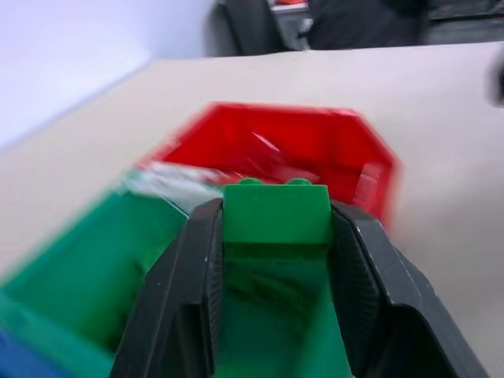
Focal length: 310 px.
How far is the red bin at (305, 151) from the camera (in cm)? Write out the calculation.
Physical size: about 18.9 cm
Opposite edges: (189, 124), (394, 173)
Size in the image = sqrt((394 - 189)^2 + (173 - 124)^2) = 211 px
Depth = focal length * physical size / size in the image = 310 * 18.9 / 211 = 27.8 cm
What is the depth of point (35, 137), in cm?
56.8
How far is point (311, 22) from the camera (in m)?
0.991
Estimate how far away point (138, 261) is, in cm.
22.2
